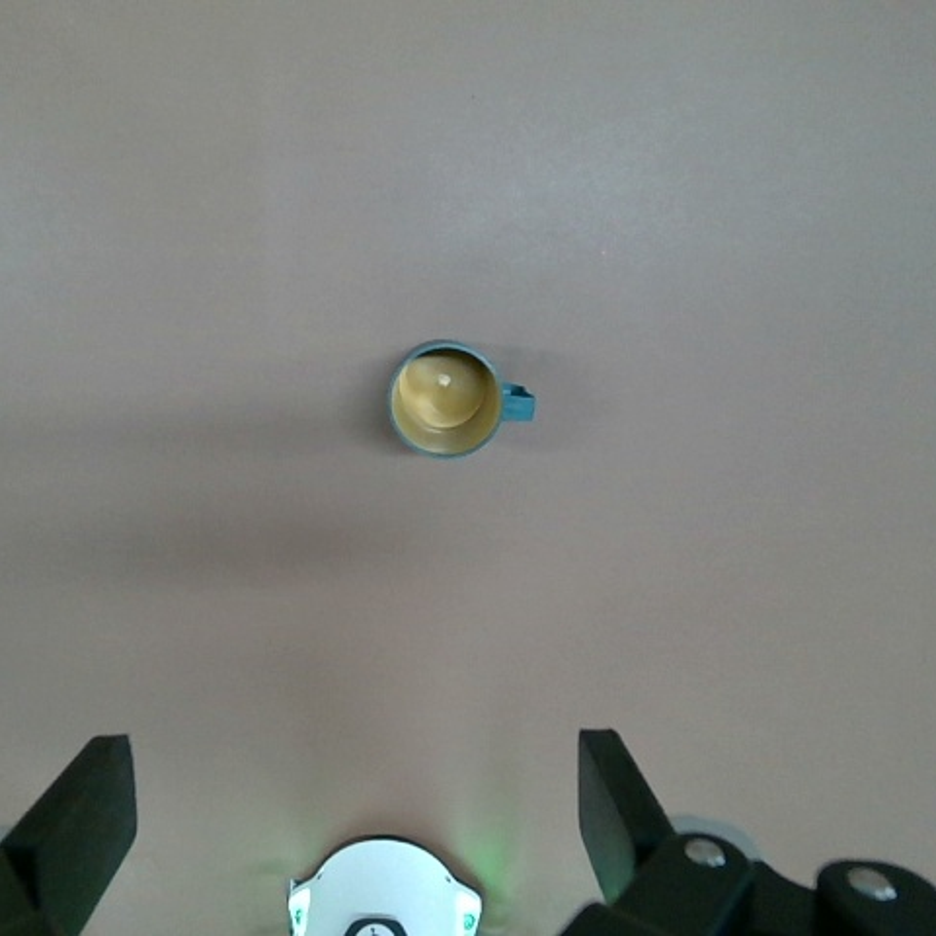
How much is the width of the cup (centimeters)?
approximately 9.5 cm
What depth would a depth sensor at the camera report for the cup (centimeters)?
approximately 61.5 cm
